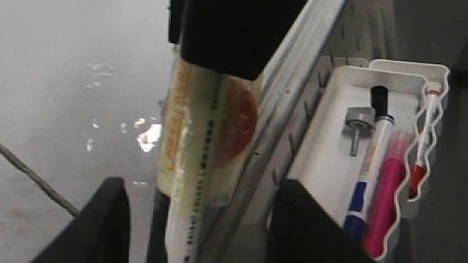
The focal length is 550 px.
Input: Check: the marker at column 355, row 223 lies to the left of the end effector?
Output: No
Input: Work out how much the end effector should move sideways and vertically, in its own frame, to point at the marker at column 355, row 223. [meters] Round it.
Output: 0.12 meters right, 0.18 meters down
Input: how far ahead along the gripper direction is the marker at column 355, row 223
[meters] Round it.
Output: Around 0.24 meters
